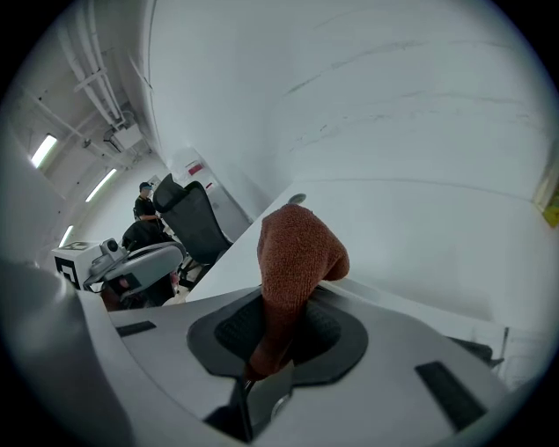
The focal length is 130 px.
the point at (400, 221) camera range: 209 mm
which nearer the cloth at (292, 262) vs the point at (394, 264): the cloth at (292, 262)
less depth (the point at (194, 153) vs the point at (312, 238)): the point at (312, 238)
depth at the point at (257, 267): 320 mm
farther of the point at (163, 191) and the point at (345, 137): the point at (163, 191)
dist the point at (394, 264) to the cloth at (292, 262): 204 mm
